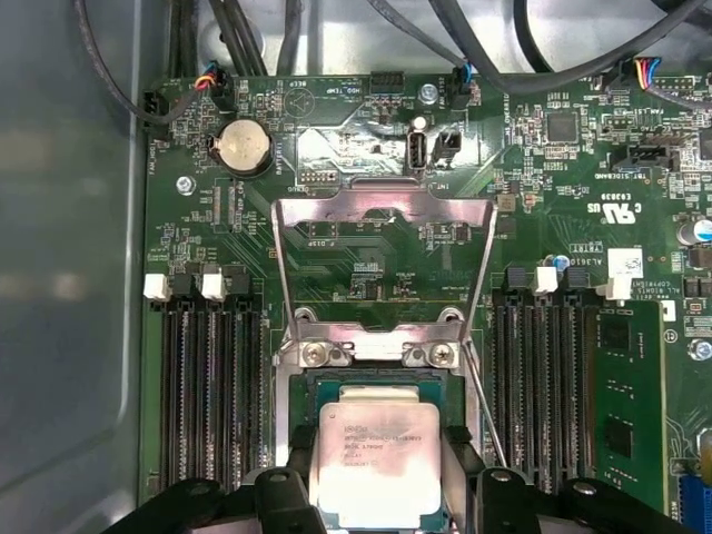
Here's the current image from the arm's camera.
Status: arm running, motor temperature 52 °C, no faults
What's the z-distance of the spot at 405,89 from the camera (mm)? A rough figure will do. about 173 mm
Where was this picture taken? Inside an open computer case
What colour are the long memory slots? Black
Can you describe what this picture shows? A black gripper is at a metal-topped processor by an open socket bracket on a green motherboard, with memory slots on both sides and cables along the top.
Which is the far one, the spot at 384,199 or the spot at 72,210? the spot at 384,199
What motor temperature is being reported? 52 °C
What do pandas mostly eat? Bamboo
From where this photo was taken, how far away is the green circuit board at 556,177 (mm)? A rough figure will do. about 169 mm
